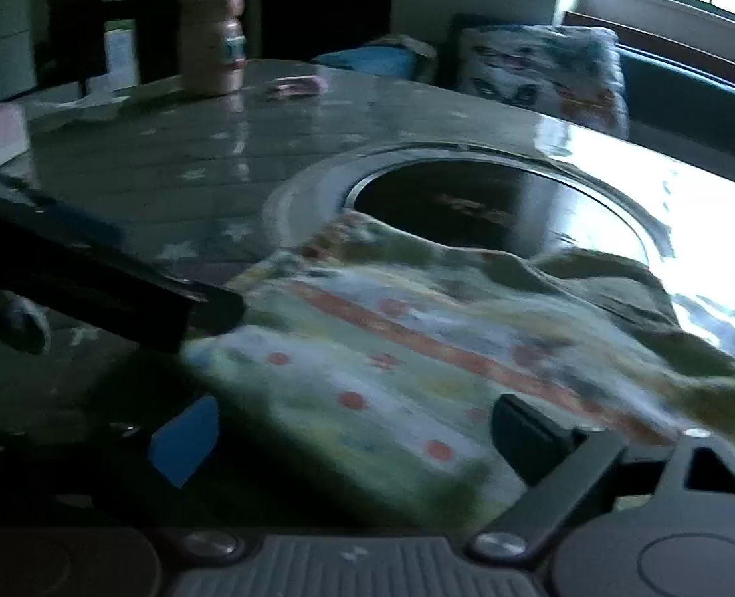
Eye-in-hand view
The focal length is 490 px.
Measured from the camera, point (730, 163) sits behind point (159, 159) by 1.013m.
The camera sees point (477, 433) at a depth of 0.164m.
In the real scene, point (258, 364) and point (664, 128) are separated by 1.887m, point to point.
